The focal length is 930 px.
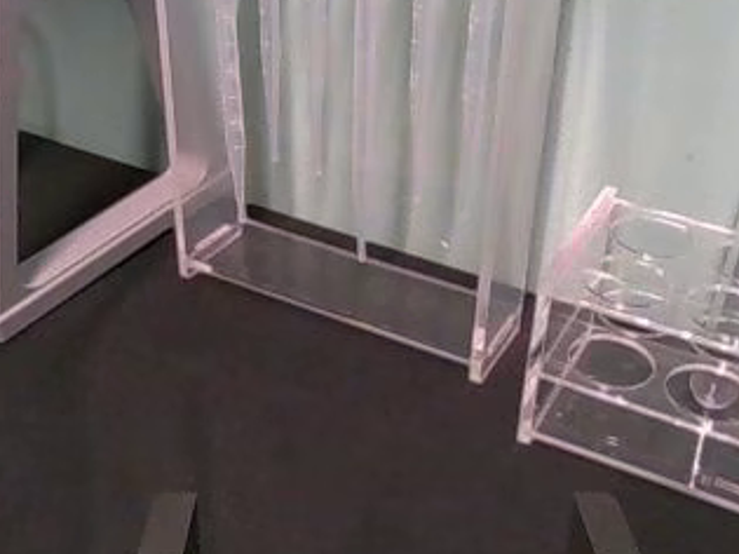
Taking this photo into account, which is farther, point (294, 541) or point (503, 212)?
point (503, 212)

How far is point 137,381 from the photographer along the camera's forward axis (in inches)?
14.52

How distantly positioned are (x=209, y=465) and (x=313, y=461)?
0.037m

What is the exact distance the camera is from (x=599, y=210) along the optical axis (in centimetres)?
36.0

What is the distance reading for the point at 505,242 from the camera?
1.248ft

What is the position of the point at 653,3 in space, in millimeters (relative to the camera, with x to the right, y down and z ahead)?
(105, -102, 341)

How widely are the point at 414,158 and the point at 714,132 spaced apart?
132mm

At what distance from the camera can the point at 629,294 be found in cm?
38.1

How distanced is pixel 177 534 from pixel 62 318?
269mm

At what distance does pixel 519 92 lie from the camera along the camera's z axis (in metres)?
0.347

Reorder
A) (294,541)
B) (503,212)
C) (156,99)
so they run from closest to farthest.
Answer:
1. (294,541)
2. (503,212)
3. (156,99)

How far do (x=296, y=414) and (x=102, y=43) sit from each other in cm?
26.0

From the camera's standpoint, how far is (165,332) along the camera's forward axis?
396mm

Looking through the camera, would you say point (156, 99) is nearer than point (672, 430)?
No

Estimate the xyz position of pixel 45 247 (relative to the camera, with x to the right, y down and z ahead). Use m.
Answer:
(-0.150, -0.014, 0.424)

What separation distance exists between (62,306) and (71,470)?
0.104 metres

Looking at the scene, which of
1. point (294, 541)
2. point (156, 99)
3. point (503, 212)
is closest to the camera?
point (294, 541)

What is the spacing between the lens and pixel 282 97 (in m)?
0.444

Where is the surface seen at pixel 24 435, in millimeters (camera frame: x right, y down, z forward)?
(-128, 59, 342)

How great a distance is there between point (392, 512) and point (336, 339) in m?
0.097

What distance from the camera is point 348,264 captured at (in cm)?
43.4

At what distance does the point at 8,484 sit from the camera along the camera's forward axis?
32.2 centimetres

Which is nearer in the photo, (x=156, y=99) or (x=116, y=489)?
(x=116, y=489)
